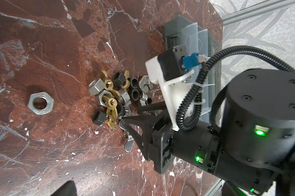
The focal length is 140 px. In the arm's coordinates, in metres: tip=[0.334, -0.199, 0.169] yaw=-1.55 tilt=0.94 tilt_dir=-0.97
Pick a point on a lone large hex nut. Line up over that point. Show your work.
Lone large hex nut: at (40, 103)
Where the gripper would land: (64, 147)
Gap right in the picture ≈ -0.026 m
Gap up in the picture ≈ 0.056 m
Picture right, in the arm's axes = (cos(yaw), sin(yaw)) = (cos(-1.55), sin(-1.55)) = (0.021, -1.000)
Picture up, in the arm's axes = (-sin(yaw), cos(yaw)) = (1.000, 0.021)
Move = gap right * picture right + gap up * picture up = -0.026 * (0.021, -1.000) + 0.056 * (1.000, 0.021) = (0.055, 0.027) m
Goal = tip + move = (0.334, -0.199) + (0.055, 0.027) = (0.389, -0.172) m
Distance to move = sqrt(0.055^2 + 0.027^2) = 0.061 m
Lined up before the move (within 0.02 m)? 0.061 >= 0.02, so no
